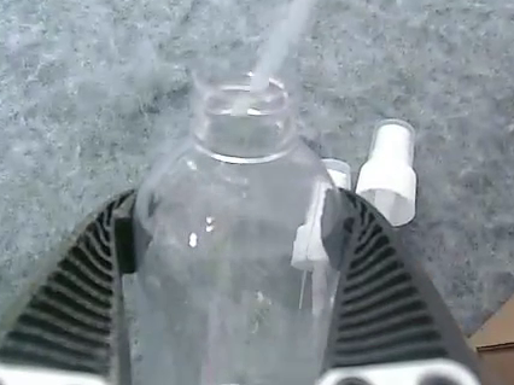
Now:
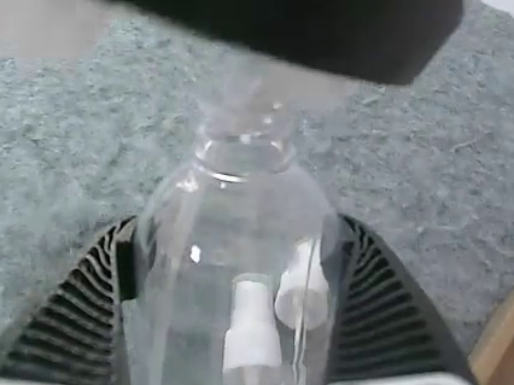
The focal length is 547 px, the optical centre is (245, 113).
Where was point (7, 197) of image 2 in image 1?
[78, 49]
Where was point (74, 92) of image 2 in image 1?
out of view
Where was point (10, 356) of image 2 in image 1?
on the gripper
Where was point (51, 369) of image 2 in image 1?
on the gripper
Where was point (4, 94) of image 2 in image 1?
out of view
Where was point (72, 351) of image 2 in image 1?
on the gripper
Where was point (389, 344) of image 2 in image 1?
on the gripper
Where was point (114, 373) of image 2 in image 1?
on the gripper
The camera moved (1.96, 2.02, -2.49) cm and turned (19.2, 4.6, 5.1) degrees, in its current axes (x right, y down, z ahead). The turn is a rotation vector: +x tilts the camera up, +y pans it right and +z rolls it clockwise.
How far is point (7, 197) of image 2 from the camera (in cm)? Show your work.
In image 1: (78, 49)
Lens distortion: small
Corrected for the turn = (78, 49) rotated by (-19.2, -4.6, -5.1) degrees = (27, 253)
Shift in y = 253 − 197 = 56 px
Pixels from centre = 253 − 113 = 140 px
Depth = (focal length × move down − pixels from centre × move ahead) / shift = (547 × 2.02 − 140 × (-2.49)) / 56 = (1104.94 − (-348.6)) / 56 = 1453.54 / 56 = 26.0 cm
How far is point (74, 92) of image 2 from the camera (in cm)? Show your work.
In image 1: out of view, so can't triangulate
Estimated depth ≈ 31.7 cm
